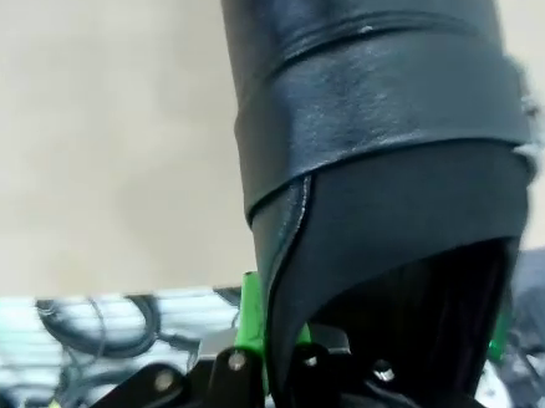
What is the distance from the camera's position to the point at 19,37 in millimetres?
264

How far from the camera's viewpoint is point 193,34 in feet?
0.853

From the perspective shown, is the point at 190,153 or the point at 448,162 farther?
the point at 190,153

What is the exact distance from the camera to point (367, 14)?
8.4cm

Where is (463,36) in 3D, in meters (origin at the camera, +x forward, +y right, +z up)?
(0.085, 0.040, 0.035)

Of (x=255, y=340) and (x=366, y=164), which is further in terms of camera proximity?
(x=255, y=340)

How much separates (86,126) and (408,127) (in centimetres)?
26.9

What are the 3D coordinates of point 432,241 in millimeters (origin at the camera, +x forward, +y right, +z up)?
(81, 30, -7)

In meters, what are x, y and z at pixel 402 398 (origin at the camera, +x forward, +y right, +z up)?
(0.090, 0.029, -0.042)

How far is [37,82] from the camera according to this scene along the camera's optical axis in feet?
0.922

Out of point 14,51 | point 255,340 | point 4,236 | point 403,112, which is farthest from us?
point 4,236

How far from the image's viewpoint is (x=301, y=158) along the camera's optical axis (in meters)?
0.087

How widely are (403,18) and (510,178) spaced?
0.039 meters

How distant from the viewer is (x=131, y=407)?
0.295 ft

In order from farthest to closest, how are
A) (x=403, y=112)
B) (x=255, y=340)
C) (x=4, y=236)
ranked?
(x=4, y=236), (x=255, y=340), (x=403, y=112)

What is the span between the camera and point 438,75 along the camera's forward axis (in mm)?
82

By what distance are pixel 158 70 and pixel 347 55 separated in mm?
215

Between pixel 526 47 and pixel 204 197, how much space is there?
24.1 centimetres

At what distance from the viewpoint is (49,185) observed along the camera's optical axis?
0.324 metres

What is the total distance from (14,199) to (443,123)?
0.354 meters

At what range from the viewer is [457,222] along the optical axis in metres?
0.081

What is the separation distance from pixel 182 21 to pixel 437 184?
223mm

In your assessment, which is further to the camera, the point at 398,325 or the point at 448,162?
the point at 398,325
